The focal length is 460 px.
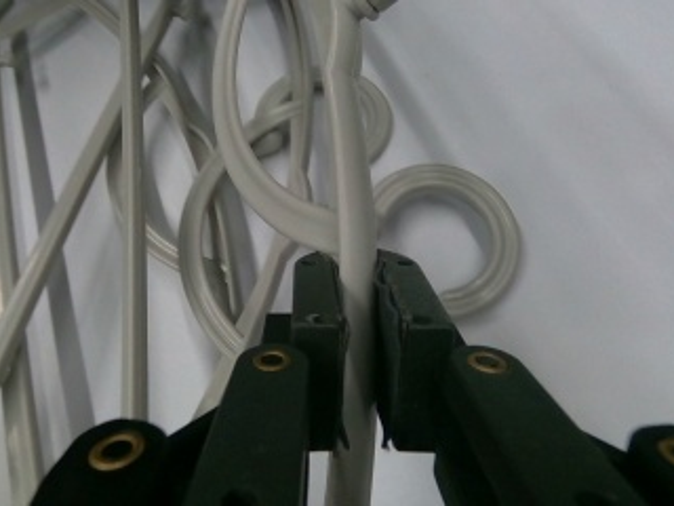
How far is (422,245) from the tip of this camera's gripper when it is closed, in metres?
0.092

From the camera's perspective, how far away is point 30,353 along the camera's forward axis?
19.2 centimetres

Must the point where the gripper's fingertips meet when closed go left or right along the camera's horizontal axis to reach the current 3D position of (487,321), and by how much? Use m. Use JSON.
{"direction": "right", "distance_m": 0.057}

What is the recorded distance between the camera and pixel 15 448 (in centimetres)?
16.5

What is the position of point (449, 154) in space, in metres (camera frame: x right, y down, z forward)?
(0.051, -0.045, 0.213)

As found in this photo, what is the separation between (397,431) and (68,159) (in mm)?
228

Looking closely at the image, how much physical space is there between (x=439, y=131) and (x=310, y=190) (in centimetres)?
6.7

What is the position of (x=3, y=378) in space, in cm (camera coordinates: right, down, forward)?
(-12.7, 4.8, 16.5)

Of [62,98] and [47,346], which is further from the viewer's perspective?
[62,98]

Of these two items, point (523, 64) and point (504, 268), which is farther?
point (523, 64)

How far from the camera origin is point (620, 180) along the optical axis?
20.2cm

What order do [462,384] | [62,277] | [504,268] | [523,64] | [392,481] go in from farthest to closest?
[523,64], [62,277], [504,268], [392,481], [462,384]

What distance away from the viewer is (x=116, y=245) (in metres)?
0.209

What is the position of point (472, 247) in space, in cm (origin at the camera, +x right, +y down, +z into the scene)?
(5.6, -0.2, 19.5)

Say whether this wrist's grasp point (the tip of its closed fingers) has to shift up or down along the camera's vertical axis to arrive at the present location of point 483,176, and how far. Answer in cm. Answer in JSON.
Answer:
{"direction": "up", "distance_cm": 4.1}

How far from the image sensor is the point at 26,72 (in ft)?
0.844

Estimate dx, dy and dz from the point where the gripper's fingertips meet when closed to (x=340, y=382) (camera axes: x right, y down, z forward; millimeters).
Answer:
(-1, 15, -35)

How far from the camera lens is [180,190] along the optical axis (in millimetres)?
217

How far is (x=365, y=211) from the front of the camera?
0.334ft

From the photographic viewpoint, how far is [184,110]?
0.227m

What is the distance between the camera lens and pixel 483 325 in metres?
0.183

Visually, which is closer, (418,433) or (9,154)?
(418,433)

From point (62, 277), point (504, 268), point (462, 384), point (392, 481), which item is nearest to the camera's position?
point (462, 384)

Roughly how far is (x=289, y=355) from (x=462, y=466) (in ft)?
0.096

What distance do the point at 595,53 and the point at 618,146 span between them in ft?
0.178

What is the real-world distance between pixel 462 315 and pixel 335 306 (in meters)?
0.109

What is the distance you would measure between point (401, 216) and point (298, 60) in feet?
0.329
